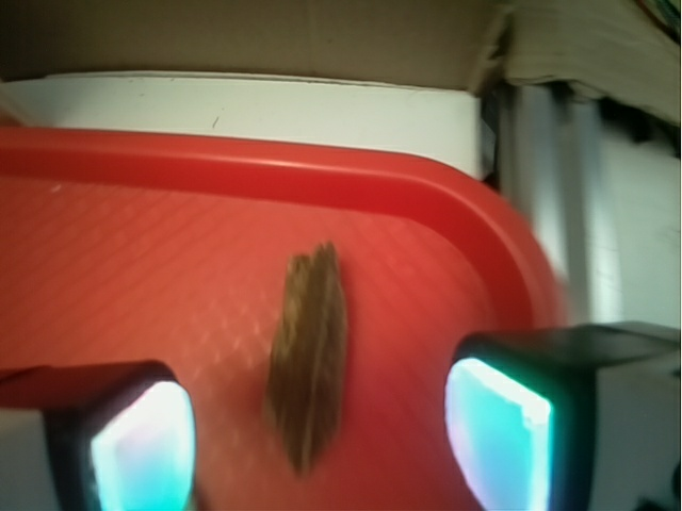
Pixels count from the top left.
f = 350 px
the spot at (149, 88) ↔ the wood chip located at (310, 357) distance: 157 mm
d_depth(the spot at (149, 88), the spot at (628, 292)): 39 mm
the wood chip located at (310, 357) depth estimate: 107 mm
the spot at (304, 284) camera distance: 115 mm
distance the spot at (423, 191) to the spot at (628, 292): 96 mm
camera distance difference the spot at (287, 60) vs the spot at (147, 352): 38 mm
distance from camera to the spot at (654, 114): 133 mm
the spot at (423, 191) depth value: 120 mm
